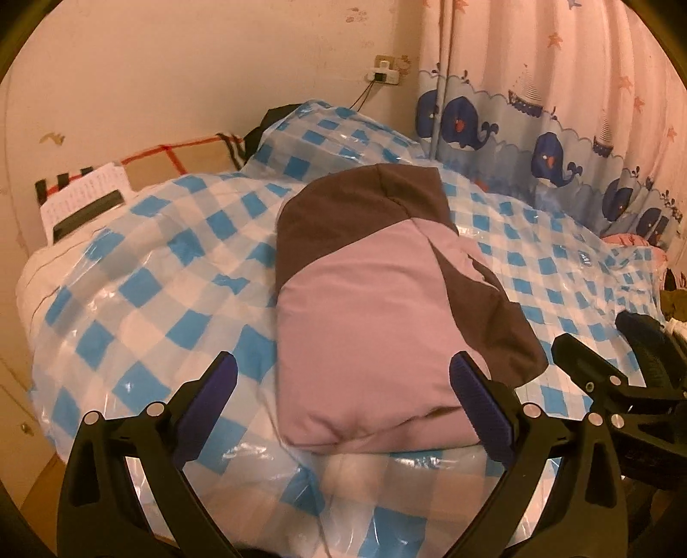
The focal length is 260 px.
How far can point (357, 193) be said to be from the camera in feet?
1.027

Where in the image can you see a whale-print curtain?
[558,129]

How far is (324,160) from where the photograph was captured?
647 mm

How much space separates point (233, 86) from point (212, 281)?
66.1 centimetres

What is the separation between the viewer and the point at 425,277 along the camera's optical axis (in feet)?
0.817

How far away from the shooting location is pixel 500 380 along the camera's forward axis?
7.68 inches

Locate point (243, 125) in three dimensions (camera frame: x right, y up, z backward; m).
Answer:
(-0.322, 0.510, -0.725)

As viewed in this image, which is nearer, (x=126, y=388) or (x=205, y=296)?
(x=126, y=388)

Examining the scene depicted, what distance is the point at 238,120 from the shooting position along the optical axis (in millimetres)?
693

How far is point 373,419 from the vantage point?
0.592ft

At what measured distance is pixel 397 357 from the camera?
201mm

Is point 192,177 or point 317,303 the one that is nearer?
point 317,303

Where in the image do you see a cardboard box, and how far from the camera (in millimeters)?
[172, 163], 468 millimeters

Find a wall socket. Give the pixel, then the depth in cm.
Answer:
[384, 77], 93.1 cm

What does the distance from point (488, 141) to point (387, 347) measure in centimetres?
104.5

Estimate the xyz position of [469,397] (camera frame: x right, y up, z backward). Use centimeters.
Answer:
(5.1, -4.6, -8.9)

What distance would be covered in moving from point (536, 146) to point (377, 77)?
0.750 m

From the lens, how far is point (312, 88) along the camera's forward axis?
0.946 metres

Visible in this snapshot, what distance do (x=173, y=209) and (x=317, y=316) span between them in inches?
12.64
